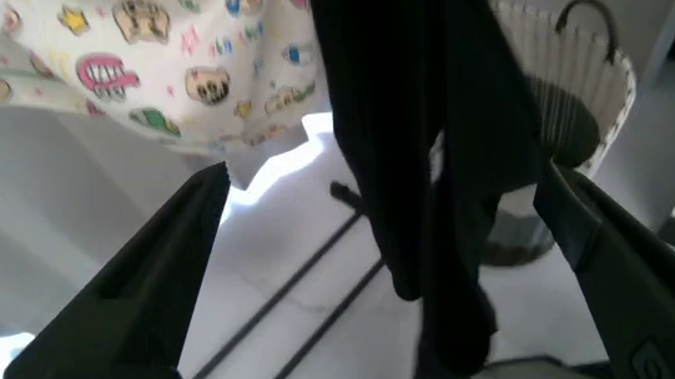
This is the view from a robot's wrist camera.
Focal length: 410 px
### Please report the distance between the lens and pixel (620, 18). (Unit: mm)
1196 mm

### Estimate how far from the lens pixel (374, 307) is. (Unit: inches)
35.7 in

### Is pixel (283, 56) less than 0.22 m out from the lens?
no

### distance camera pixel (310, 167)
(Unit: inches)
46.8 in

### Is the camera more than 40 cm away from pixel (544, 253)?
yes

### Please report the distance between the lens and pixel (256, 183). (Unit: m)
1.164 m

